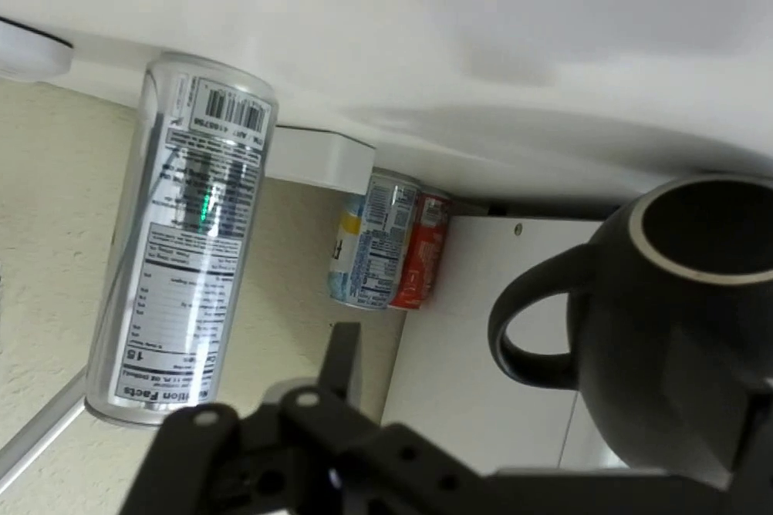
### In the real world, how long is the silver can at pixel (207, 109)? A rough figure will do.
0.15 m

